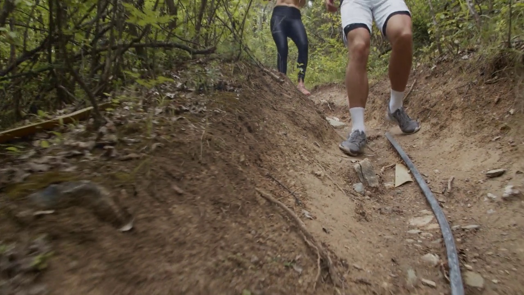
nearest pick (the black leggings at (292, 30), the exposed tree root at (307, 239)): The exposed tree root
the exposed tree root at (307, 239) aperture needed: 0.03 m
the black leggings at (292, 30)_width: 0.33 m
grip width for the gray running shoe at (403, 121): 0.11 m
